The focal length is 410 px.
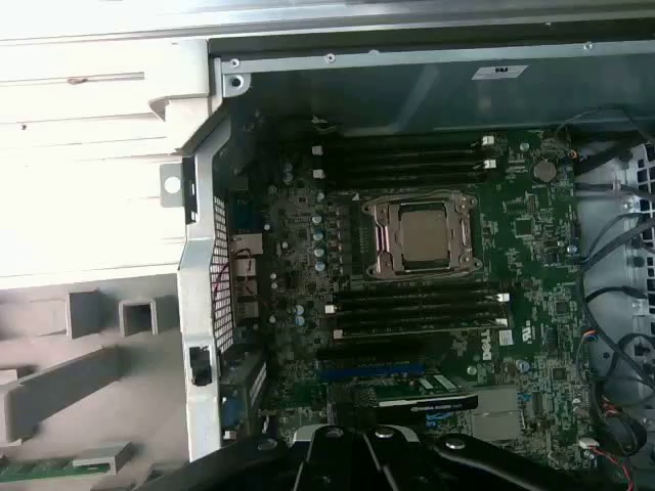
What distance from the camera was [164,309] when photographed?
0.34 m

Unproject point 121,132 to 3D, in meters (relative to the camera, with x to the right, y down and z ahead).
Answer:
(-0.190, -0.111, 0.374)

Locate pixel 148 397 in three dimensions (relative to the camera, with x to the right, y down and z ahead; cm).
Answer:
(-15.8, 13.1, 36.0)

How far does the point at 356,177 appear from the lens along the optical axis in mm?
358

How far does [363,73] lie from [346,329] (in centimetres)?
20.2

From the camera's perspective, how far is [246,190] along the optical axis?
1.124 feet

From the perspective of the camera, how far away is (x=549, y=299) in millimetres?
358

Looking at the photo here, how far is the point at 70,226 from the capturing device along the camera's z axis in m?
0.37

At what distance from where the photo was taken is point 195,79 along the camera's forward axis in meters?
0.21

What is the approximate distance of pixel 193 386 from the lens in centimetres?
20.2

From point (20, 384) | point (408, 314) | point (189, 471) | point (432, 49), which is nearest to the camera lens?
point (189, 471)

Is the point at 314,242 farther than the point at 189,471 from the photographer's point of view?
Yes

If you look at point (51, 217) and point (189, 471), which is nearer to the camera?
point (189, 471)

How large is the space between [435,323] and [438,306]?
1.5cm

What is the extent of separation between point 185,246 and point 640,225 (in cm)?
36.5

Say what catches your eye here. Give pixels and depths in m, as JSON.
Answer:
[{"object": "motherboard", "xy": [532, 226], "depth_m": 0.360}, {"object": "CPU socket", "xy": [425, 235], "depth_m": 0.351}]

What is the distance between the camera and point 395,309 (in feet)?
1.16

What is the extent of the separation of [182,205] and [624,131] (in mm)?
392
